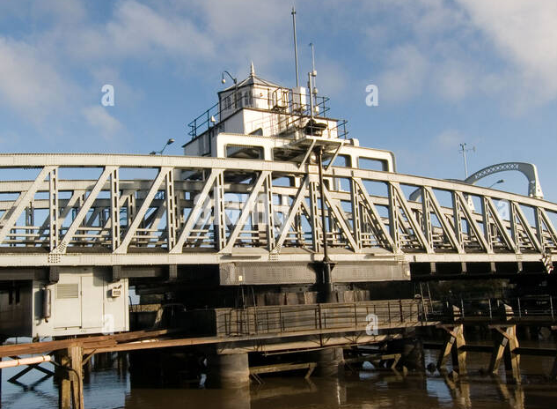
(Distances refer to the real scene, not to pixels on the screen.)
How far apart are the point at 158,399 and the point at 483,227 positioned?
28415 mm

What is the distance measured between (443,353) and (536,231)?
658 inches

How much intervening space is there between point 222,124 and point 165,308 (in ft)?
47.3

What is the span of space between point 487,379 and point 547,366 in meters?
6.57

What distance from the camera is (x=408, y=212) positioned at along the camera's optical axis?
34.5 metres

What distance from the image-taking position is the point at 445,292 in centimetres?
7249

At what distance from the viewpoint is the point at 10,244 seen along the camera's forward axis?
23.8 m

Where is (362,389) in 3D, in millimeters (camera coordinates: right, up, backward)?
(4117, -9069, -26602)

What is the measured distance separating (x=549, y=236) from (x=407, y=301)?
73.5 feet

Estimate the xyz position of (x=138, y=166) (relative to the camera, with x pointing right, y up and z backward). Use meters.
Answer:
(-6.55, 1.74, -25.50)

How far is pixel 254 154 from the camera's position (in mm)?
36464

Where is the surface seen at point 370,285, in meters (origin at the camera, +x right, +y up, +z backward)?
(5.64, -5.08, -34.38)

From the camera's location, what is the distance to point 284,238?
2907cm

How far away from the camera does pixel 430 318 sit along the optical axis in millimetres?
35365

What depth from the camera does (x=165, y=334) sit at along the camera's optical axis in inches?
1034

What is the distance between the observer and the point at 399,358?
32.2m

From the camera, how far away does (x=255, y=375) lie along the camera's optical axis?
91.8 ft

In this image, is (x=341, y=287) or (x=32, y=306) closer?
(x=32, y=306)

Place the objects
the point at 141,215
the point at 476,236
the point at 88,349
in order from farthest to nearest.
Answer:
the point at 476,236
the point at 141,215
the point at 88,349

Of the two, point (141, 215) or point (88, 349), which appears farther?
point (141, 215)

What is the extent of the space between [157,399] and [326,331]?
881cm

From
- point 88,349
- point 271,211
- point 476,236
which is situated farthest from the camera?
point 476,236

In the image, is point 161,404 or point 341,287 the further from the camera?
point 341,287
